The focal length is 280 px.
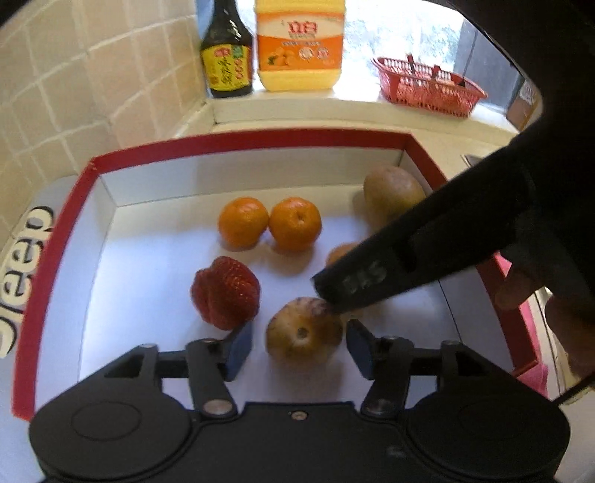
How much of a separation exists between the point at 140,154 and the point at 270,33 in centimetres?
29.8

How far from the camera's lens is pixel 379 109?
41.2cm

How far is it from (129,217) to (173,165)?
7.1cm

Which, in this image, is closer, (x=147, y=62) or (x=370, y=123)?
(x=147, y=62)

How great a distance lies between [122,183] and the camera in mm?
219

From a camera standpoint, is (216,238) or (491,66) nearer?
(216,238)

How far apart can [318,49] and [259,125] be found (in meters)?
0.166

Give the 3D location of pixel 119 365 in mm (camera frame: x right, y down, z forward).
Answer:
(-60, 36, 74)

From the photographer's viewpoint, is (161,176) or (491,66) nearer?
(161,176)

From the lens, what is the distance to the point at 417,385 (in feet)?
0.508

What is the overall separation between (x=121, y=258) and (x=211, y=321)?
11.9 cm

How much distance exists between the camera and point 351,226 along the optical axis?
0.242 metres

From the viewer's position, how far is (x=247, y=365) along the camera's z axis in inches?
6.69

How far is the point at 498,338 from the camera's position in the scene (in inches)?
5.48

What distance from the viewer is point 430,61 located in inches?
16.23

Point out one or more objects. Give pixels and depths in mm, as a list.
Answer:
- pale round fruit (302, 331): 131 mm
- orange detergent jug (299, 45): 340 mm
- strawberry (225, 292): 154 mm
- red plastic basket (427, 87): 353 mm
- red-rimmed white box (245, 143): 217 mm
- soy sauce bottle (225, 52): 334 mm

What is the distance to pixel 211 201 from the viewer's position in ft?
0.823

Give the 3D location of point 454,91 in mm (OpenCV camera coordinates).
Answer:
(261, -282, 347)
